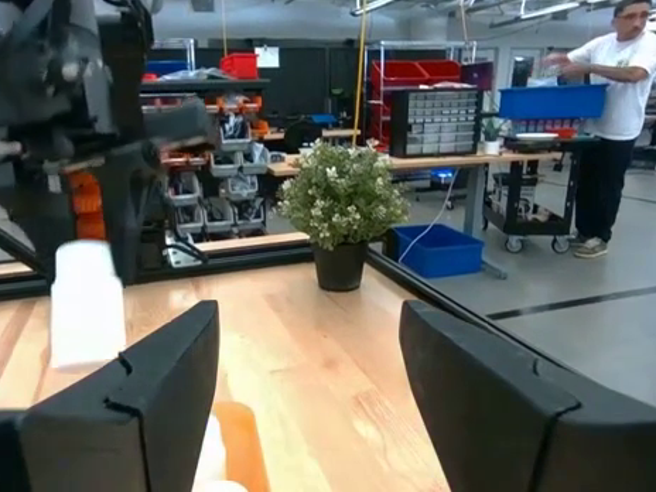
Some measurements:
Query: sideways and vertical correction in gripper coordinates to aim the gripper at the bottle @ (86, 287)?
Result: 11.0cm to the left, then 5.9cm down.
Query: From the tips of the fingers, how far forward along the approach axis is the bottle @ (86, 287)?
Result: About 13.4cm.
